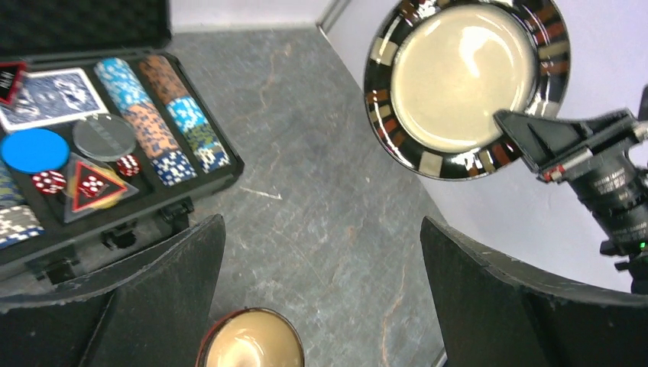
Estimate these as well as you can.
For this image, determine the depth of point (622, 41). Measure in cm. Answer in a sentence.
The camera is separated from point (622, 41) by 48.8 cm.
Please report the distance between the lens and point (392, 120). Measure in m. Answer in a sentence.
The distance from the camera to point (392, 120) is 0.374 m.
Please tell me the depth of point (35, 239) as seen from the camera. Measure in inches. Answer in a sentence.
Point (35, 239) has a depth from the camera of 11.7 in.
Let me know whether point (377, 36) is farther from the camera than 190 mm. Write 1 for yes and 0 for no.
1
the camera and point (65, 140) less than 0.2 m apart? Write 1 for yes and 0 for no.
0
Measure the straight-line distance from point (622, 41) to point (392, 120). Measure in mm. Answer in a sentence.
The Euclidean distance from point (622, 41) to point (392, 120) measures 407 mm.
